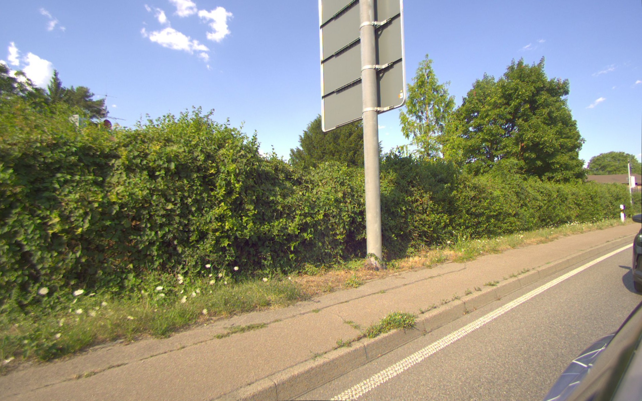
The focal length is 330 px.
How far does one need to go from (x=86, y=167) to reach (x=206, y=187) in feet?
4.99

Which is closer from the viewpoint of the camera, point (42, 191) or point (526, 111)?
point (42, 191)

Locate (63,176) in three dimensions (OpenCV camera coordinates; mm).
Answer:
(-3066, -232, 4015)

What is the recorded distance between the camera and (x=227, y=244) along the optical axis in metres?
4.86

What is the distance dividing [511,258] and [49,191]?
846 cm

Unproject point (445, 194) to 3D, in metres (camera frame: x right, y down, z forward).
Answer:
(3.54, -0.06, 9.14)

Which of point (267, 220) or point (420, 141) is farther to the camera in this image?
point (420, 141)

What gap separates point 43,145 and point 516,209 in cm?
1383

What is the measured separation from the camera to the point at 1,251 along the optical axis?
3.55 metres

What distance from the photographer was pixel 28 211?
3.74 m

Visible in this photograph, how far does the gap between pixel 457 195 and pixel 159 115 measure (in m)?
7.80

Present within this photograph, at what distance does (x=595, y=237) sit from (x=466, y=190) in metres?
5.86

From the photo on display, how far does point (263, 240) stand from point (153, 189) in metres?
1.82

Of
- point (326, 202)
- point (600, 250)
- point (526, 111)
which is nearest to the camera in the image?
point (326, 202)

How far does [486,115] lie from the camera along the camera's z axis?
22.4 meters

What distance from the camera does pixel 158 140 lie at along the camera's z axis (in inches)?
196

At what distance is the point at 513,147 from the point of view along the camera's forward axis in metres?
21.2

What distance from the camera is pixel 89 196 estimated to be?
4.02m

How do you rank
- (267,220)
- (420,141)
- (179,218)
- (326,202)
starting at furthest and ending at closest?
(420,141), (326,202), (267,220), (179,218)

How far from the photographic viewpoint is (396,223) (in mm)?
7632

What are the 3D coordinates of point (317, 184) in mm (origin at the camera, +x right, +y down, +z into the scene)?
(12, -236, 6878)

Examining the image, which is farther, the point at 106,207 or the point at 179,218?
the point at 179,218

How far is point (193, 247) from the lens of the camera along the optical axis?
474 centimetres
